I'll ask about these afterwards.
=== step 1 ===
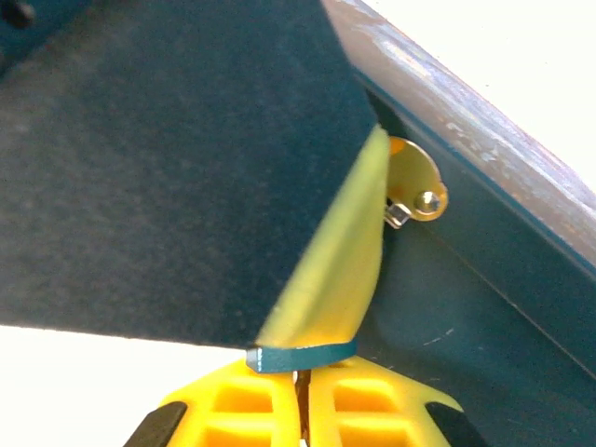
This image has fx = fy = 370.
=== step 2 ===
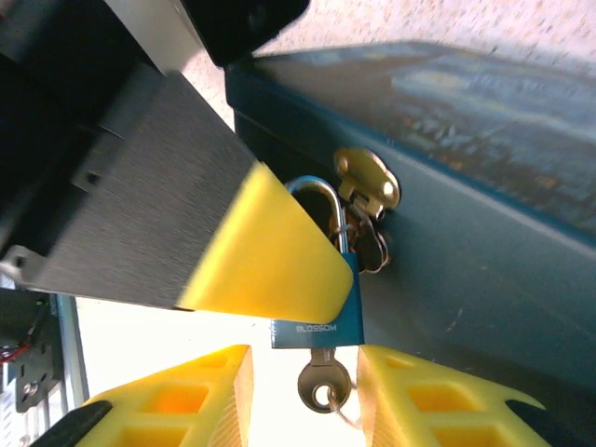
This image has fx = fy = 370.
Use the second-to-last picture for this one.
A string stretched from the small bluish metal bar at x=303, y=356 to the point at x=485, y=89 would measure 24.7 centimeters.
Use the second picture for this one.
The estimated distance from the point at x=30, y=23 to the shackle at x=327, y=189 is 7.6 centimeters.
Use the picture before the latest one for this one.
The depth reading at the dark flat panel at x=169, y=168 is 3.9 centimeters.
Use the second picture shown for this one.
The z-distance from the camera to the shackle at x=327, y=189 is 10.4 centimeters.
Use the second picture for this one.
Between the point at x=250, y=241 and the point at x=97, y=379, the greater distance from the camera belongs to the point at x=97, y=379.
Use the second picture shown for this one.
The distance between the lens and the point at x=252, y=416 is 23.8 centimeters.
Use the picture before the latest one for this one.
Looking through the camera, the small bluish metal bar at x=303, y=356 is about 6.6 centimeters away.
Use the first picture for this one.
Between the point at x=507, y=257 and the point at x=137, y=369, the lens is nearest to the point at x=507, y=257.
